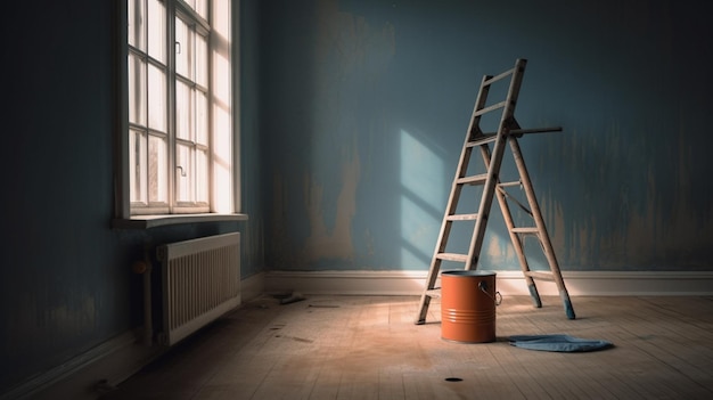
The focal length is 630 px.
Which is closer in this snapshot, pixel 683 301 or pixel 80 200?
pixel 80 200

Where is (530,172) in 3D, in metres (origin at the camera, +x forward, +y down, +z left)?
(5.34, -0.23, -1.46)

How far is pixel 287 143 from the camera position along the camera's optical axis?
18.0 feet

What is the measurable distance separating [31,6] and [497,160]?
104 inches

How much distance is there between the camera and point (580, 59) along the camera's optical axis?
5340 millimetres

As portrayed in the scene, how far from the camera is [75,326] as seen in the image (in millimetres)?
2414

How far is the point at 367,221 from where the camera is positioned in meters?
5.43

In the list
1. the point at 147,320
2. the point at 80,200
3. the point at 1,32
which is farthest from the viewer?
the point at 147,320

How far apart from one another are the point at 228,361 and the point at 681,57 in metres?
4.46

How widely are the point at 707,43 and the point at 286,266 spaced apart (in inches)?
157

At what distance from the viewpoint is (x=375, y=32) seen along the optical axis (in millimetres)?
5434

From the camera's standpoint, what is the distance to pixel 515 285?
527 cm

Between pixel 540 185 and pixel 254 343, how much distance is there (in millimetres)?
2935

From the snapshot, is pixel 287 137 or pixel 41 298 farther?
pixel 287 137

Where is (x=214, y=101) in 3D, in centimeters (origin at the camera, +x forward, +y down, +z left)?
(457, -71, 102)

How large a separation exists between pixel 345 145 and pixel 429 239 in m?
1.08

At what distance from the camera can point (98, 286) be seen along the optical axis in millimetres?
2617

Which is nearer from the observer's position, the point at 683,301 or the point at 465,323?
the point at 465,323

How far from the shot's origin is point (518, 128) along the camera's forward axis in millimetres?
4070

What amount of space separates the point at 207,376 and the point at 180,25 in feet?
7.50

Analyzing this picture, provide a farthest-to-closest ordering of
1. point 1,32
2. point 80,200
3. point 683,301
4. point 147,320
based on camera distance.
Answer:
point 683,301 > point 147,320 > point 80,200 > point 1,32

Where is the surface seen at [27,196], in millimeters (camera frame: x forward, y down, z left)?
(2098, -11, 1087)

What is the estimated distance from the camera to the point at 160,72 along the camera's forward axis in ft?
11.4
